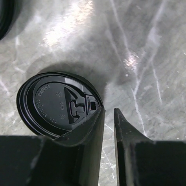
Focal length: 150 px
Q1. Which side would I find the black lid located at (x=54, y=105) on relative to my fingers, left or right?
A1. Easy: left.

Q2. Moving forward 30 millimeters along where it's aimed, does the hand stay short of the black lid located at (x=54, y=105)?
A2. No

